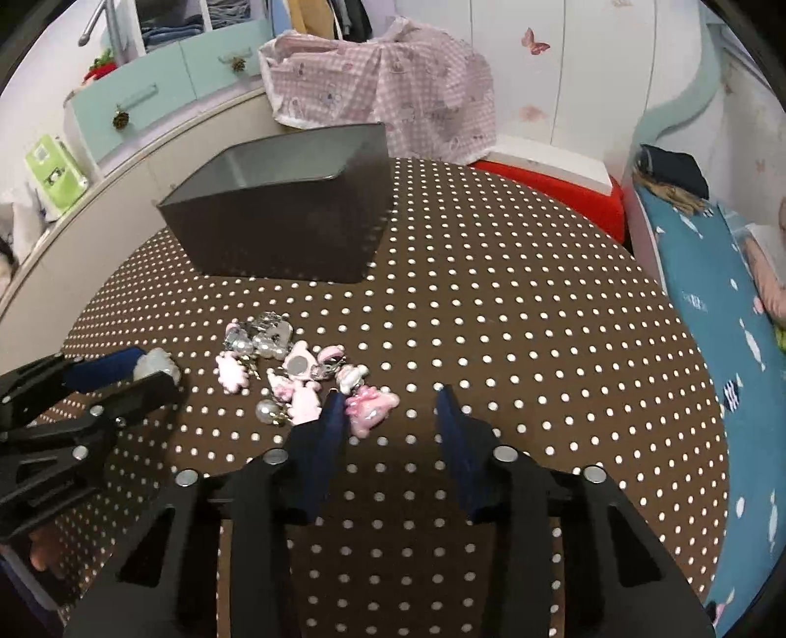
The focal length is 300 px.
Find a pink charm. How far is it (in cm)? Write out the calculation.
Pixel: (369, 410)
Edges: (349, 424), (386, 389)
Apparent size = √((386 − 349)² + (424 − 389)²) = 51 px
Real size ≈ 2.2 cm
Distance from the camera = focal length × real size / apparent size = 300 × 2.2 / 51 = 12.9 cm
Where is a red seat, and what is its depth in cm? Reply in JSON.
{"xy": [596, 209], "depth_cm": 90.3}
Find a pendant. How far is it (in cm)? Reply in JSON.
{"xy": [155, 363], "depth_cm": 14.0}
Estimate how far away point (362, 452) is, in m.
0.12
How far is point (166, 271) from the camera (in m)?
0.22
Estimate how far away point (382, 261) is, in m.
0.19
